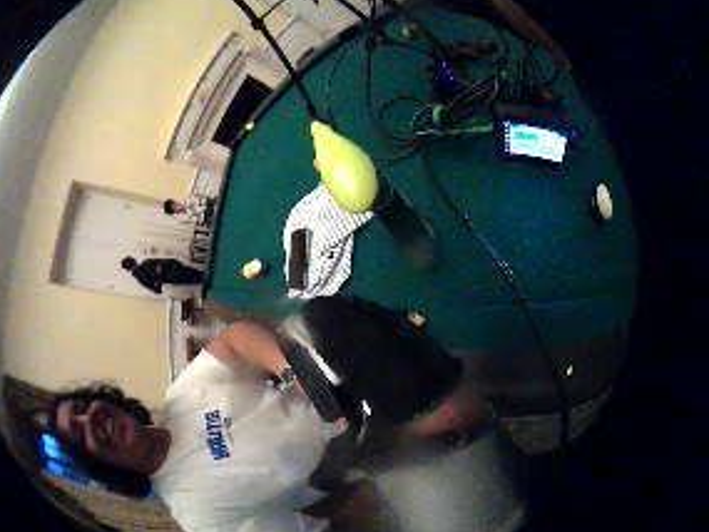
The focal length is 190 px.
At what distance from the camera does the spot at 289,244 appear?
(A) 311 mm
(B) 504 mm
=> (B) 504 mm
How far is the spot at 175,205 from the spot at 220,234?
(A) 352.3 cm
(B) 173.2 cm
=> (B) 173.2 cm
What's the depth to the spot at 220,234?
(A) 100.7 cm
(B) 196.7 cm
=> (A) 100.7 cm
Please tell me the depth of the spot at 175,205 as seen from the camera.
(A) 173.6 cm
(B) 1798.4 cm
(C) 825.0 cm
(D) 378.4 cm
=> (A) 173.6 cm
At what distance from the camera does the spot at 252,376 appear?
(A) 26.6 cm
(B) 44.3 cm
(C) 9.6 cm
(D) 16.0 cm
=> (B) 44.3 cm
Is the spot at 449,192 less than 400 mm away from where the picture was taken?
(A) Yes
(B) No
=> (A) Yes
